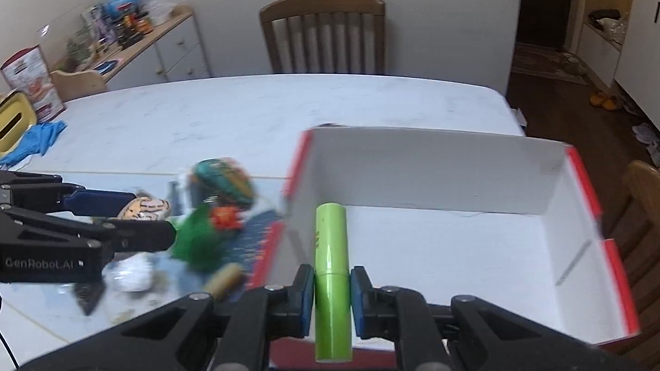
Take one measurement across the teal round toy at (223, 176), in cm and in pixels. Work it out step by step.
Actual size ≈ 5.9 cm
Edges: (221, 206), (225, 157)
Size in pixels = √((225 - 221)² + (206 - 157)²) = 49 px
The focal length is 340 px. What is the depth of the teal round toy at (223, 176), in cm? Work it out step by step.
Distance = focal length × actual size / size in pixels = 340 × 5.9 / 49 = 40.9 cm
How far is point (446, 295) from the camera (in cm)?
30.7
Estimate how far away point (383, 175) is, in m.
0.358
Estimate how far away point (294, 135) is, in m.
0.508
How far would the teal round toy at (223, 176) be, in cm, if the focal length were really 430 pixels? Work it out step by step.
Distance = focal length × actual size / size in pixels = 430 × 5.9 / 49 = 51.8 cm
